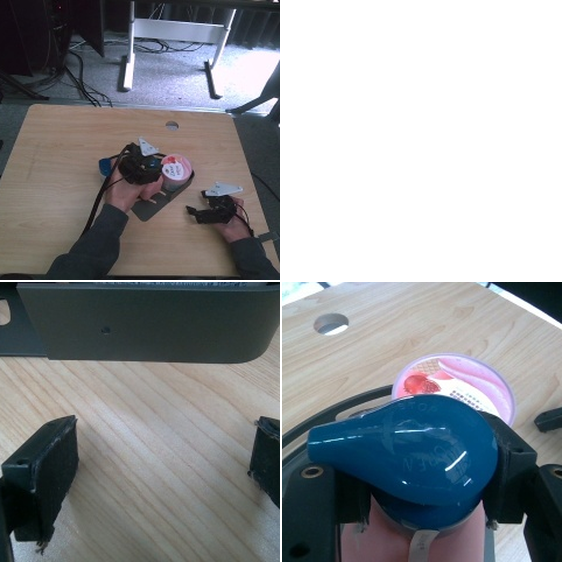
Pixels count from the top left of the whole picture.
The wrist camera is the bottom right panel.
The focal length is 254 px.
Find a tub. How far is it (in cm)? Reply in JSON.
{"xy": [455, 389], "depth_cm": 20.2}
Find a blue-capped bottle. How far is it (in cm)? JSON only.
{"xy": [408, 449], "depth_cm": 7.4}
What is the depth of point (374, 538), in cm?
9.3
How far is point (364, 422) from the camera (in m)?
0.08
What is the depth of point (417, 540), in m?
0.09
